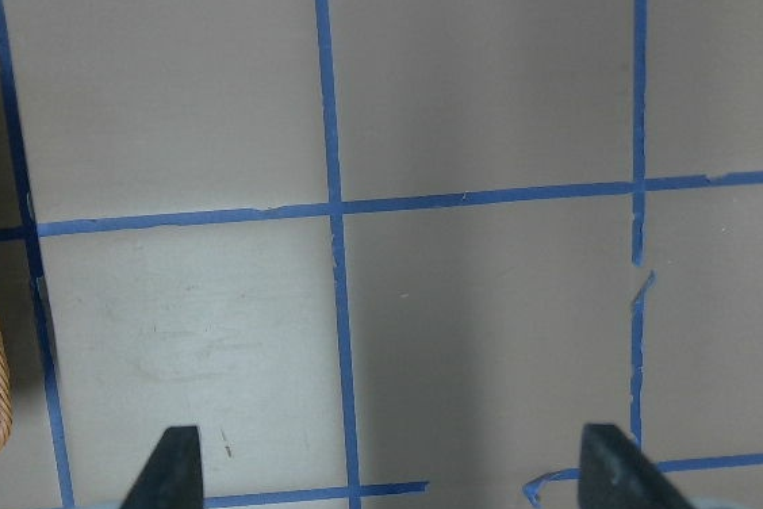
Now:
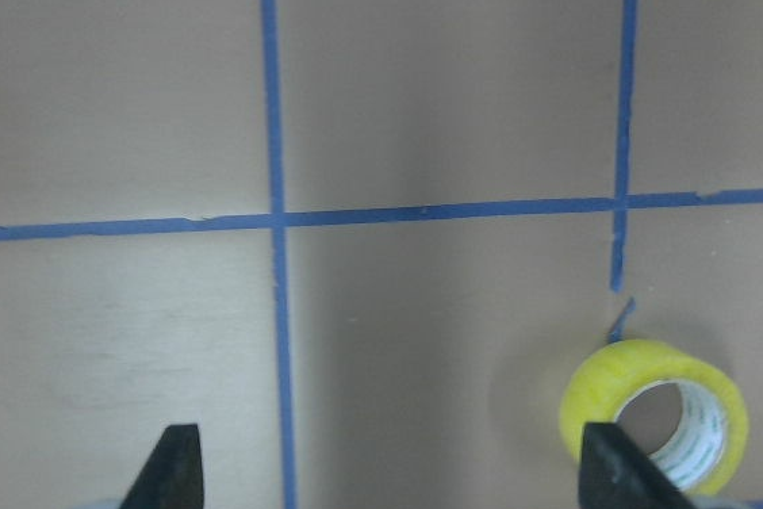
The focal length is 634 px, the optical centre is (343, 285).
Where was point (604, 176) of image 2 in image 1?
[622, 163]
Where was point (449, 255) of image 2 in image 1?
[488, 235]
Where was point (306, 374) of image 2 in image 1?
[362, 345]
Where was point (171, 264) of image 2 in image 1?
[242, 250]
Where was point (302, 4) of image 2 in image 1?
[356, 19]
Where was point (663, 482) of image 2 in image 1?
on the gripper
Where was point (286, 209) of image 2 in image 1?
[342, 198]
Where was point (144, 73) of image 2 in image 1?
[218, 83]
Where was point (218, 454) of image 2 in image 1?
[285, 420]
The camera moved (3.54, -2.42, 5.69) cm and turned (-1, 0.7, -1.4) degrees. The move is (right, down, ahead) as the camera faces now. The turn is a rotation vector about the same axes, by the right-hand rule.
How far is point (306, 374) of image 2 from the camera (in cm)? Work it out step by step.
Match in image 1: (362, 345)
Lens distortion: small
With the camera's turn undone = (362, 345) rotated by (1, -0.7, 1.4) degrees = (353, 334)
Shift in x = 353 − 306 = 47 px
Pixels from centre = 353 − 343 = 10 px
Depth = (focal length × move right − pixels from centre × move ahead) ÷ shift = (634 × 3.54 − 10 × 5.69) ÷ 47 = (2244.36 − 56.9) ÷ 47 = 2187.46 ÷ 47 = 46.5 cm
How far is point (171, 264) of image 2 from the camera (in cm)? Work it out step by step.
Match in image 1: (242, 250)
Lens distortion: small
With the camera's turn undone = (242, 250) rotated by (1, -0.7, 1.4) degrees = (235, 236)
Shift in x = 235 − 171 = 64 px
Pixels from centre = 235 − 343 = -108 px
Depth = (focal length × move right − pixels from centre × move ahead) ÷ shift = (634 × 3.54 − (-108) × 5.69) ÷ 64 = (2244.36 − (-614.52)) ÷ 64 = 2858.88 ÷ 64 = 44.7 cm
